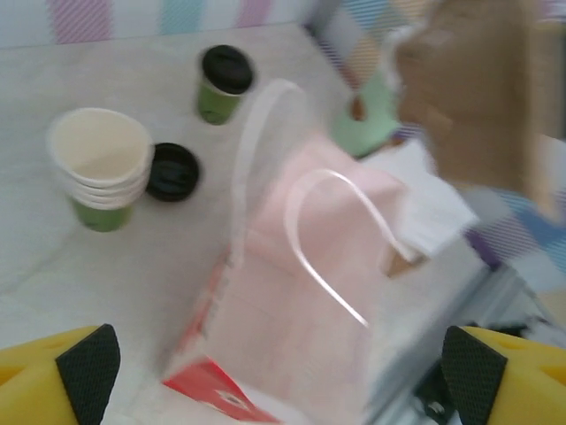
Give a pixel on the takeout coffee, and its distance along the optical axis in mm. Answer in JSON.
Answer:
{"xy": [222, 84], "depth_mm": 501}

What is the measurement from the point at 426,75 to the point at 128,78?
55.6 centimetres

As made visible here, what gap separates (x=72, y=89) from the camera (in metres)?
0.523

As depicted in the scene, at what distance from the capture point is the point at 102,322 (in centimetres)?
40.5

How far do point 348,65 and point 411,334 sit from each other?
25.94 inches

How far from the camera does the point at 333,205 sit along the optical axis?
15.07 inches

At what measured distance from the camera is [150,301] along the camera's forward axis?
43.7 cm

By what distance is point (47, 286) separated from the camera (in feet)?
1.309

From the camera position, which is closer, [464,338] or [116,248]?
[464,338]

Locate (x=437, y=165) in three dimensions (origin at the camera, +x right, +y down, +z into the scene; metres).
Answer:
(0.073, -0.022, 0.159)

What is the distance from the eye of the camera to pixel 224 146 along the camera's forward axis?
591 mm

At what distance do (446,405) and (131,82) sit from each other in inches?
27.92

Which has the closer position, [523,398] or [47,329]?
[523,398]

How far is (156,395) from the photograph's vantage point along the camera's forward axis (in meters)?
0.394

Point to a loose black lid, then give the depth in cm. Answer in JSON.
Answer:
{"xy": [172, 170], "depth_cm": 50.9}

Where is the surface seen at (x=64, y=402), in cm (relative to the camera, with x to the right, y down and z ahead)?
(-4.5, 4.0, 7.2)

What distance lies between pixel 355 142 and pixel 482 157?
1.839 ft

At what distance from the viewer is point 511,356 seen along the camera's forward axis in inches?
2.84

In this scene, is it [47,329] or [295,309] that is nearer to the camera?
[47,329]
